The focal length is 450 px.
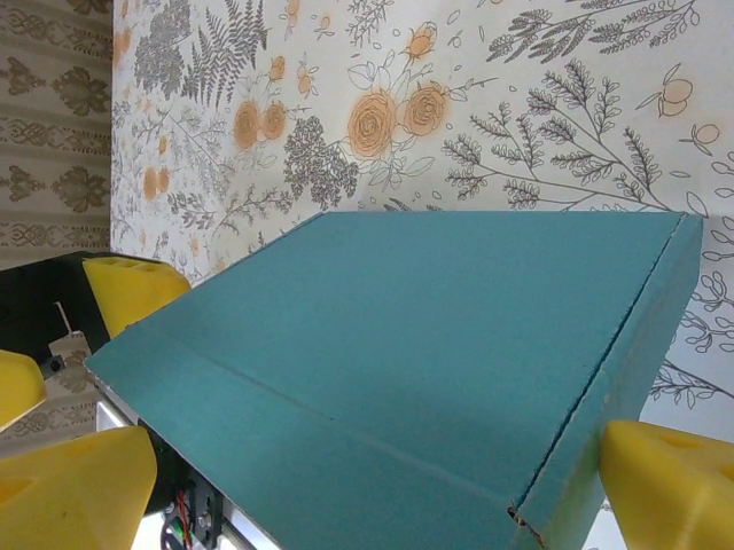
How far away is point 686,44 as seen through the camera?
166mm

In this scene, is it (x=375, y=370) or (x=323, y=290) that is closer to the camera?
(x=375, y=370)

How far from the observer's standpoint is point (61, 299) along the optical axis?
241 millimetres

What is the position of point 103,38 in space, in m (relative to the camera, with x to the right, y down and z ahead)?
(-0.397, -0.352, 0.658)

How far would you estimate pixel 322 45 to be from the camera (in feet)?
1.01

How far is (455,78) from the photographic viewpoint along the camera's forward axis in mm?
235

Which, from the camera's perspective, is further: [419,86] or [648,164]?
[419,86]

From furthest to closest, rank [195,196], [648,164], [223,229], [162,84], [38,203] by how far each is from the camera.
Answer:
[38,203]
[162,84]
[195,196]
[223,229]
[648,164]

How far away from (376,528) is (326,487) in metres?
0.02

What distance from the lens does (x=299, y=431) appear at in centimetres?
11.1

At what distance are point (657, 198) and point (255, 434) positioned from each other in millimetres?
170

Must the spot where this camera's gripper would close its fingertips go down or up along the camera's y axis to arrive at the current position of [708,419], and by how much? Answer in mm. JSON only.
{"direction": "down", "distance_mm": 19}

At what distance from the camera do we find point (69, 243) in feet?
2.18

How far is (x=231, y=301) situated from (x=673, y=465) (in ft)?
0.55

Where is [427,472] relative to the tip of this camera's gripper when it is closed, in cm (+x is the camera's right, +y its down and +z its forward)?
(1.0, 0.4, -0.4)

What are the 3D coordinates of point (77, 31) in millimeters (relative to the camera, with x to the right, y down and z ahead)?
(-420, -349, 635)

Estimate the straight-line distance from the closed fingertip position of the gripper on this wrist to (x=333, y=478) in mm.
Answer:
12

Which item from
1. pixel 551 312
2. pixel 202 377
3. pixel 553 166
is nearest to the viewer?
pixel 551 312

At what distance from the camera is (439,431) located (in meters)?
0.10

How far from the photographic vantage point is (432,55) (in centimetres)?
24.4

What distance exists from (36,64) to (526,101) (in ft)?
2.29

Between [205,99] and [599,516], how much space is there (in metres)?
0.44

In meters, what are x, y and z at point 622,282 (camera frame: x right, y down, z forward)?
(0.072, 0.002, 0.127)

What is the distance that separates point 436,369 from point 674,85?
148mm

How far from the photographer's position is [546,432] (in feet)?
0.30

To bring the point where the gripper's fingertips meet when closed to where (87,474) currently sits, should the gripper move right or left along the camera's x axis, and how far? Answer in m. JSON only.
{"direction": "left", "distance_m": 0.049}
